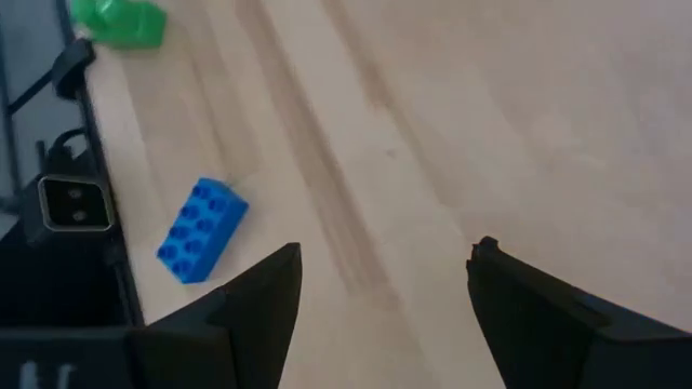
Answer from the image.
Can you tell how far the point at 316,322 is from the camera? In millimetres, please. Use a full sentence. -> The point at 316,322 sits 210 millimetres from the camera.
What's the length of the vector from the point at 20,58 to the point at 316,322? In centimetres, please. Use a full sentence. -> The point at 20,58 and the point at 316,322 sit about 44.1 centimetres from each other.
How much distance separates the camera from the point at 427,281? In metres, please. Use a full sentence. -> In this image, the depth of the point at 427,281 is roughly 0.189 metres.
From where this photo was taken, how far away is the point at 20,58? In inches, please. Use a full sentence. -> Seen from the camera, the point at 20,58 lies at a depth of 15.0 inches.
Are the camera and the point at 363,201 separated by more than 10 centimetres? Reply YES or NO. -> YES.
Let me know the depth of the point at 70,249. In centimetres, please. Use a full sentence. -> Along the camera's viewing axis, the point at 70,249 is 25.6 centimetres out.
